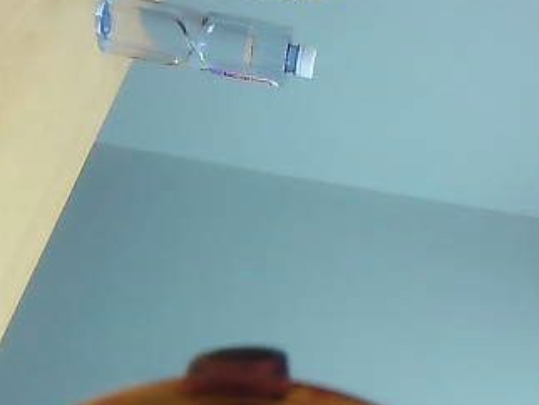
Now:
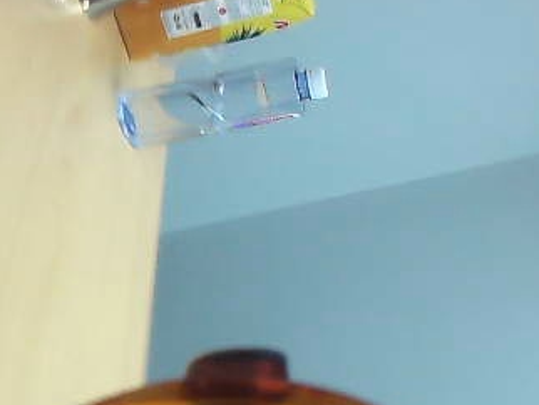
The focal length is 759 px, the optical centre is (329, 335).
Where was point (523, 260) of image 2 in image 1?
[417, 298]
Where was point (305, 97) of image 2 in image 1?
[290, 71]
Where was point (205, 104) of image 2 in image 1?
[189, 36]
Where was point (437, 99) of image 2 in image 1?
[393, 120]
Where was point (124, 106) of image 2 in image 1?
[106, 4]
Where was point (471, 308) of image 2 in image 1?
[355, 325]
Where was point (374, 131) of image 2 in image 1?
[324, 126]
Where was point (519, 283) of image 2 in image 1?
[406, 318]
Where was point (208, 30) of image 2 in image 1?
out of view
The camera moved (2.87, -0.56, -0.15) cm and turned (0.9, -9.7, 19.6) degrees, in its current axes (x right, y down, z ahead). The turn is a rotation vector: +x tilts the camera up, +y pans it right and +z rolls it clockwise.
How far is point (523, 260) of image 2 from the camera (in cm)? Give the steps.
In image 1: (417, 298)
Lens distortion: small
Corrected for the turn = (417, 298) rotated by (-0.9, 9.7, -19.6) degrees = (532, 258)
Disparity in x = 532 - 523 = 9 px, too small to triangulate
Depth ~ 226.5 cm
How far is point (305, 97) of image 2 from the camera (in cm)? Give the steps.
In image 1: (290, 71)
Lens distortion: small
Corrected for the turn = (290, 71) rotated by (-0.9, 9.7, -19.6) degrees = (332, 92)
Disparity in x = 332 - 305 = 27 px
Pixels from centre = 332 - 329 = 3 px
Depth = (focal length * move right - pixels from centre * move ahead) / disparity = (759 * 2.87 - 3 * (-0.15)) / 27 = (2178.33 - (-0.45)) / 27 = 2178.78 / 27 = 80.7 cm
